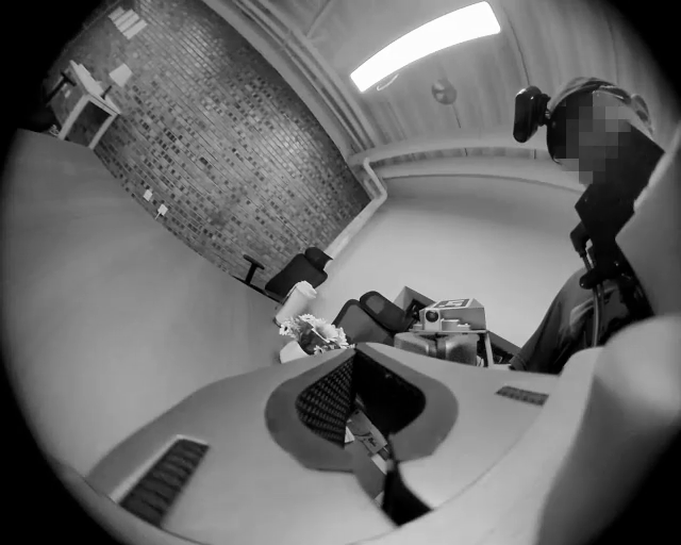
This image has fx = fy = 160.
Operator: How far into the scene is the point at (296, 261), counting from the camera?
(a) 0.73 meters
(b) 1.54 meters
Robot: b
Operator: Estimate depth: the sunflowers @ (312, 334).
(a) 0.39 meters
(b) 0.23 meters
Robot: a
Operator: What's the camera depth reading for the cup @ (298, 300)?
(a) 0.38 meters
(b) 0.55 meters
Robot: b
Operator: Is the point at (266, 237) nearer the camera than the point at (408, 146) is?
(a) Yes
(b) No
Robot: b
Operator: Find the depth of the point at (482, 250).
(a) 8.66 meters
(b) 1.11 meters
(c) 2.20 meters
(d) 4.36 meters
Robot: b
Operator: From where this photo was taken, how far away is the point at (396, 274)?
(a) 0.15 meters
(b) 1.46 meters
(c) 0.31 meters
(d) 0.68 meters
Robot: b
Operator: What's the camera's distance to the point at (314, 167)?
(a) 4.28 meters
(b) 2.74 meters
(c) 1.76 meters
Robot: c
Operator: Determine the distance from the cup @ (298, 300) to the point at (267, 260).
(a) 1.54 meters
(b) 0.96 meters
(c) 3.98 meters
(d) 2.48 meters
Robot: a
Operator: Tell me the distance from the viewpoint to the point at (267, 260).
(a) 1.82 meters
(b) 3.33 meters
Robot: a
